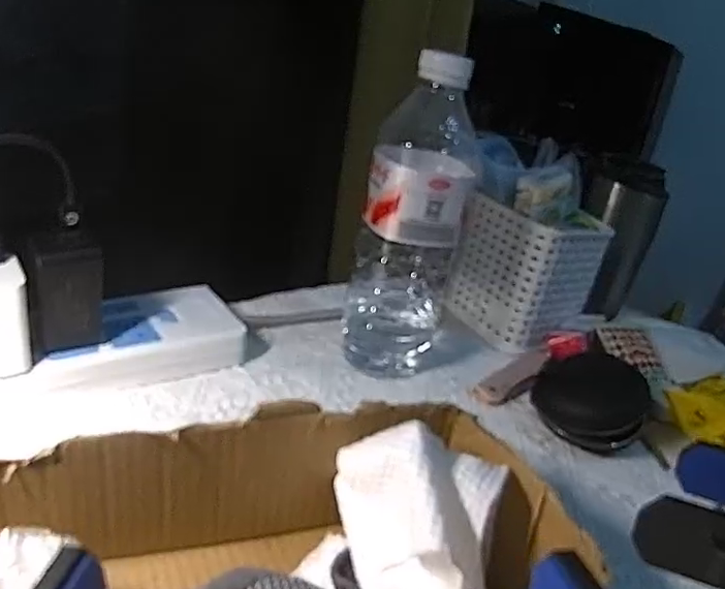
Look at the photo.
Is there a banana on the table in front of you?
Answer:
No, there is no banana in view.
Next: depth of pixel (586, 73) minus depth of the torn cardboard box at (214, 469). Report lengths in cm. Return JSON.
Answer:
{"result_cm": 146.0}
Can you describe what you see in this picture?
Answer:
A cluttered table holds a clear plastic bottle, a white perforated basket, a round black case and other small items, with an open cardboard box containing white crumpled material in front.
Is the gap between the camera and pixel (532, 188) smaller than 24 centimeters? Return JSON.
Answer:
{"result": false}
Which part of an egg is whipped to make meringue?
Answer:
The egg white
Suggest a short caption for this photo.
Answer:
A plastic bottle and assorted household items on a table behind a ragged-edged cardboard box.
